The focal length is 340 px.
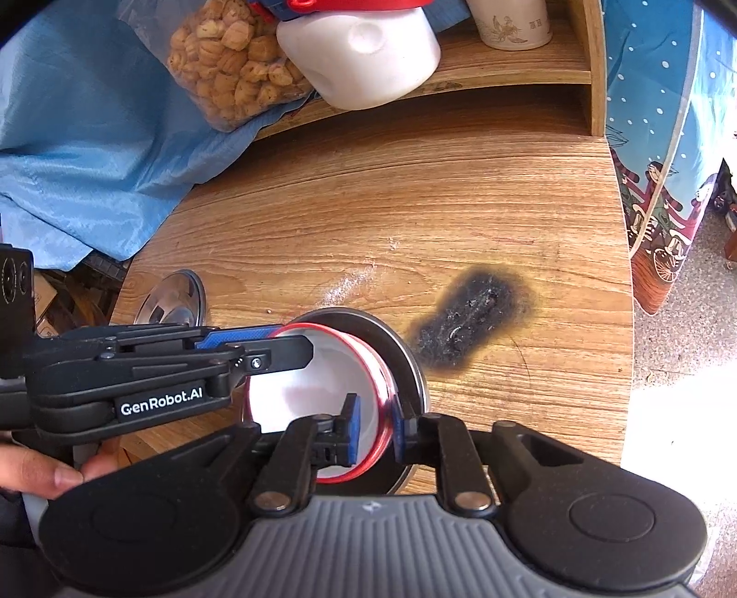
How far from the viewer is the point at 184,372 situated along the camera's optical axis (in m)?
0.12

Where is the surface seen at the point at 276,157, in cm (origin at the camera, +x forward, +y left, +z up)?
(39.7, 12.7, 21.4)

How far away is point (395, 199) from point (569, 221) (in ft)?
0.47

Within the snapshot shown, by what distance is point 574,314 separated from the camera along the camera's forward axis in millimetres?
186

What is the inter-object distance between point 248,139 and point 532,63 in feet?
0.98

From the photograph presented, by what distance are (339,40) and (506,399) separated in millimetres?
256

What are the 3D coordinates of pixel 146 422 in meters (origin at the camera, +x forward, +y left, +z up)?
(0.106, 0.087, -0.039)

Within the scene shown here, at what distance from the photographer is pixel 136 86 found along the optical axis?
11.75 inches

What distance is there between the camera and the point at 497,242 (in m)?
0.23

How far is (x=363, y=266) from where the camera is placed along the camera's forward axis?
271 millimetres

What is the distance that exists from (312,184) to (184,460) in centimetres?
32.6

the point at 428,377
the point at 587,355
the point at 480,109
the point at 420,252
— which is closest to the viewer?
the point at 587,355

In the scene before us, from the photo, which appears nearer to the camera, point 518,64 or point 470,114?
point 518,64

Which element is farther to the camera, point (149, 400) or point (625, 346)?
point (625, 346)

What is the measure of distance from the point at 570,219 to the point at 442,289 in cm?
10.9

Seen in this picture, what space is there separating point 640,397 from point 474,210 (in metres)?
0.84

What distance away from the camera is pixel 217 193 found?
1.426 feet

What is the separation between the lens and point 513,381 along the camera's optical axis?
19.2 cm

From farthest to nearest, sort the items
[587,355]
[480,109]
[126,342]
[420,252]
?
[480,109], [420,252], [587,355], [126,342]

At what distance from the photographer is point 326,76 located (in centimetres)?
20.4

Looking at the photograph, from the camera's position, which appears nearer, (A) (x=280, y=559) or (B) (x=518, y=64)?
(A) (x=280, y=559)

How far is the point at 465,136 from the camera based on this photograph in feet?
0.90

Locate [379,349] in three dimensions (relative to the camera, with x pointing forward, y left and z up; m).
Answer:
(0.164, -0.003, -0.014)
